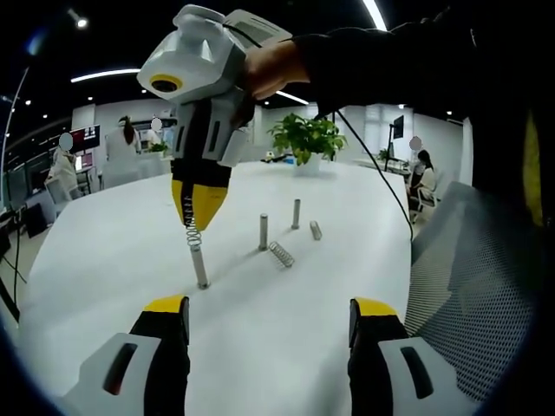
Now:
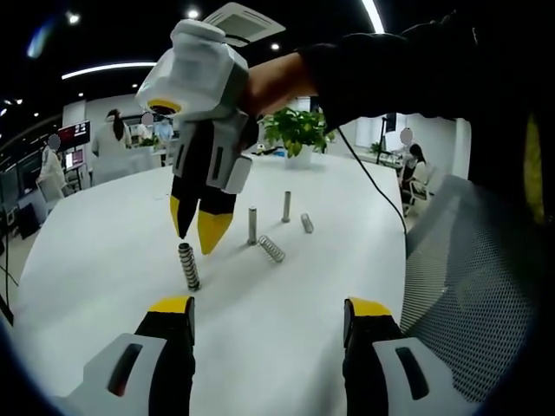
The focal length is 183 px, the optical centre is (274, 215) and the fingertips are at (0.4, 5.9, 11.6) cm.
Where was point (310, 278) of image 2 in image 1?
[318, 283]
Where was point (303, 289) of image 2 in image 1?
[311, 292]
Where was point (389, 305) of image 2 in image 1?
[395, 305]
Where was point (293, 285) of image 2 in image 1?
[302, 289]
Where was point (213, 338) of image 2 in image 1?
[217, 340]
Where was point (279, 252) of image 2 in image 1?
[288, 258]
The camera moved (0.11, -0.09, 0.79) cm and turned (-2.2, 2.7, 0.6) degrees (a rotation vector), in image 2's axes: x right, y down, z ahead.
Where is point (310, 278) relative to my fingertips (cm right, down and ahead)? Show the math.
Same point in image 1: (318, 283)
Lens distortion: small
With the camera's turn undone = (318, 283) rotated by (2.2, -2.7, -0.6) degrees = (309, 274)
Disparity in y = 274 - 278 = -4 px, too small to triangulate
Estimated depth: about 21.4 cm
Right of the camera: about 4.5 cm
Down from the camera: about 7.8 cm
From the fingertips = (right, down, depth) - fingertips = (4.5, 7.8, 21.4) - (0.4, 5.9, 11.6) = (4.1, 1.9, 9.8) cm
Between the fingers? no
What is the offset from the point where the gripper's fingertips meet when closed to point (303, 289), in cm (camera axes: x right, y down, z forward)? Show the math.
Same point in image 1: (311, 292)
Lens distortion: small
With the camera's turn undone = (311, 292) rotated by (2.2, -2.7, -0.6) degrees = (302, 283)
Disparity in y = 283 - 289 = -6 px, too small to triangulate
Estimated depth: about 19.8 cm
Right of the camera: about 3.4 cm
Down from the camera: about 8.5 cm
From the fingertips = (right, down, depth) - fingertips = (3.4, 8.5, 19.8) - (0.4, 5.9, 11.6) = (3.0, 2.6, 8.2) cm
Between the fingers? no
